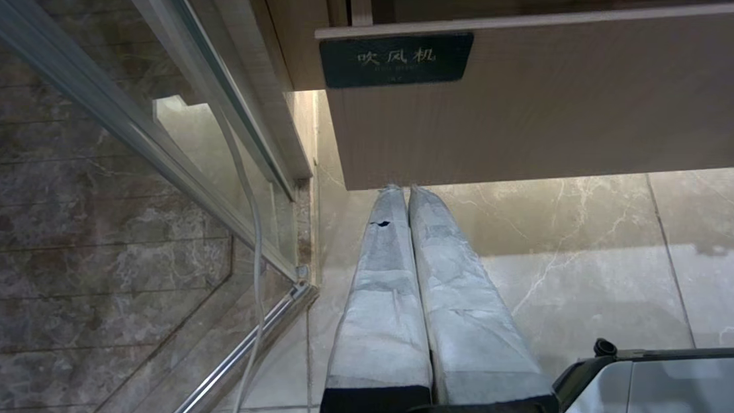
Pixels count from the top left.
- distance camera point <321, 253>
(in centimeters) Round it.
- 70 cm.
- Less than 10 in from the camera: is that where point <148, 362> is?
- No.
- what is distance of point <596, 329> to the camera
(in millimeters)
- 648 mm.
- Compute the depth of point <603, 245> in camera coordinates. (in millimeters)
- 693 mm.
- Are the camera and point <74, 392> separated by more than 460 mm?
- Yes.
